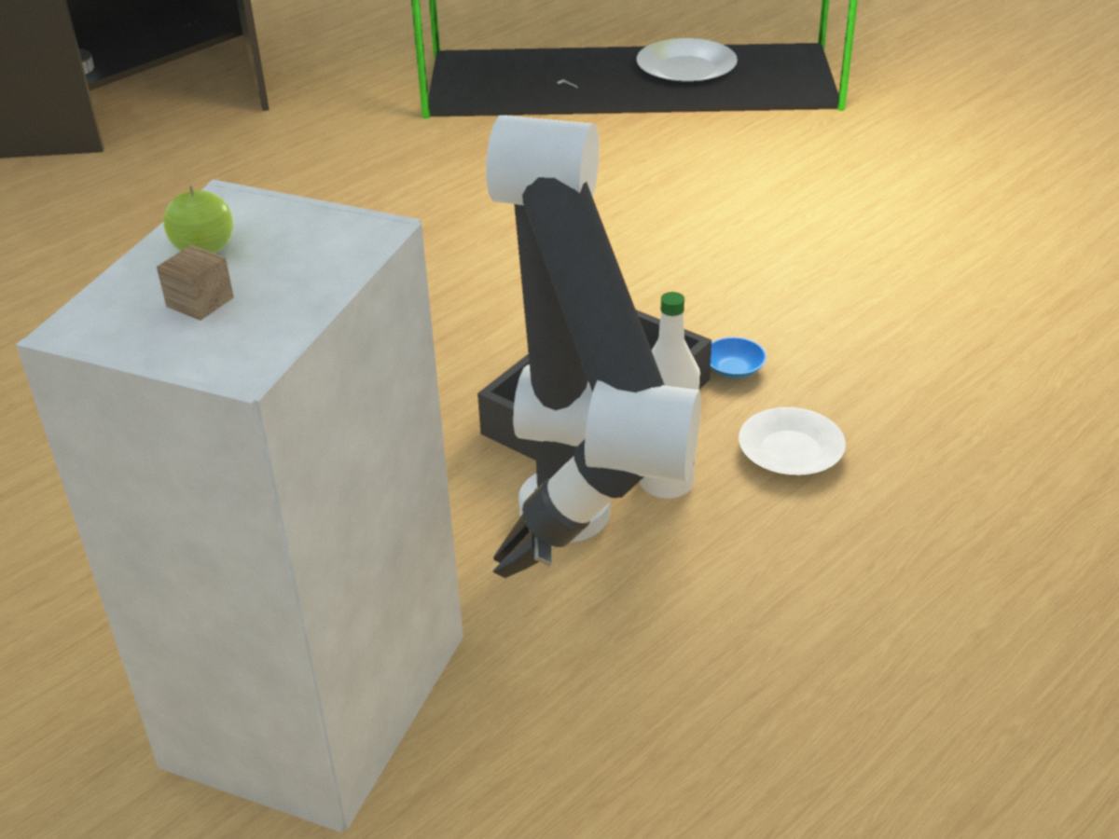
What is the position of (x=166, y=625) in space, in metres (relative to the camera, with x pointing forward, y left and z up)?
(1.352, 0.387, -0.202)

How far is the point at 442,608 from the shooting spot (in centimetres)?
159.3

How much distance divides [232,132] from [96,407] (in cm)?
167.4

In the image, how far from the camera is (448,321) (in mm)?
2210

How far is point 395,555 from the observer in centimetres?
143.2

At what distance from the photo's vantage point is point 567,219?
141.5 centimetres

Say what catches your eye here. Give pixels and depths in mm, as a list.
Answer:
- cube [195, 281]: 1174 mm
- bowl [737, 357]: 2107 mm

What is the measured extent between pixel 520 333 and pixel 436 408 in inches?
29.29

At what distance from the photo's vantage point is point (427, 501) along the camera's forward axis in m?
1.480

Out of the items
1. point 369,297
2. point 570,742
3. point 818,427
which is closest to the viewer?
point 369,297

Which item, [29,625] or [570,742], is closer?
[570,742]

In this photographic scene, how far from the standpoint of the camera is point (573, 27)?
10.175ft

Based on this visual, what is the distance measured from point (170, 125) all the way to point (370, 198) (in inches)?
21.15

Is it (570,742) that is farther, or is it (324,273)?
(570,742)

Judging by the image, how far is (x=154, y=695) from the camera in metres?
1.446

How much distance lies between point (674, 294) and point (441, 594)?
1.554 ft

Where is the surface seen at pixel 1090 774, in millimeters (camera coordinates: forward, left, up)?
(1504, -581, -388)

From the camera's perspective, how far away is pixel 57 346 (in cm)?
117.1
